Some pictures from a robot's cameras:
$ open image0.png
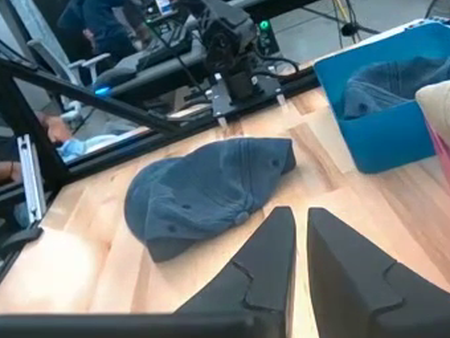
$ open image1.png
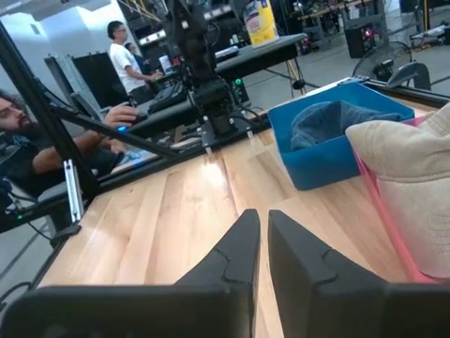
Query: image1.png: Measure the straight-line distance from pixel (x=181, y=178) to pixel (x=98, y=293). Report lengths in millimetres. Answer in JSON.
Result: {"result_mm": 645}
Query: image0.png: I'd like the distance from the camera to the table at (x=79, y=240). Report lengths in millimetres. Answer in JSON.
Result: {"result_mm": 573}
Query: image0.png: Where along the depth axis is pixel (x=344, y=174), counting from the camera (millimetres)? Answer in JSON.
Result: {"result_mm": 456}
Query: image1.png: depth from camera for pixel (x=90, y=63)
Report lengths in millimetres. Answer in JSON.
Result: {"result_mm": 4245}
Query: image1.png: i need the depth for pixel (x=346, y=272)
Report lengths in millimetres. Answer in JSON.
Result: {"result_mm": 62}
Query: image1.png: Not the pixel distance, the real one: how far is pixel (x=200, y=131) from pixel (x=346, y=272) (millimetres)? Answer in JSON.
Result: {"result_mm": 772}
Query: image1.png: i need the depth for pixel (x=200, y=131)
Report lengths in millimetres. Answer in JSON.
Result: {"result_mm": 819}
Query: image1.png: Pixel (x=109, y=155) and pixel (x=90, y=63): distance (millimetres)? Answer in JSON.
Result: {"result_mm": 3981}
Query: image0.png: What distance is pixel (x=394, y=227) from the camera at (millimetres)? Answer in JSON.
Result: {"result_mm": 353}
